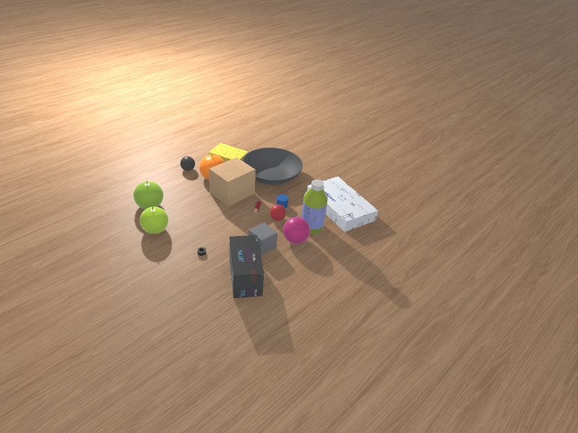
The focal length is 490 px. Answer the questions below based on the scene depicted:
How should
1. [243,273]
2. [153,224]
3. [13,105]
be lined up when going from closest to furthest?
[243,273] < [153,224] < [13,105]

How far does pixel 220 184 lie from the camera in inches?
50.86

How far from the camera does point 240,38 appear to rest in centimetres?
235.0

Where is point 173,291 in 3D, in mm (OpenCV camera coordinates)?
(-250, 162, 1062)

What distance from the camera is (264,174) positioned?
143.9 cm

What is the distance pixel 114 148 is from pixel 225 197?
0.442 metres

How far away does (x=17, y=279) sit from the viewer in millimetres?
1055

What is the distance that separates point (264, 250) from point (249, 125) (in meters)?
0.649

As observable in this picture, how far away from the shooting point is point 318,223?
4.028 ft

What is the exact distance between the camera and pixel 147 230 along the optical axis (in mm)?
1175

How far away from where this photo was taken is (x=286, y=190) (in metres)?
1.388

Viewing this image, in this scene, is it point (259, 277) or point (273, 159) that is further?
point (273, 159)

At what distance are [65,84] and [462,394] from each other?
1.681 m

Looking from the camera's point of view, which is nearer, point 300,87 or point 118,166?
point 118,166

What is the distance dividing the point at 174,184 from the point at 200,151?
19.2 cm

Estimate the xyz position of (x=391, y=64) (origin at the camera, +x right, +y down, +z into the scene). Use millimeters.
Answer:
(468, -692, 2227)

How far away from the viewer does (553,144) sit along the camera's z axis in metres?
1.728
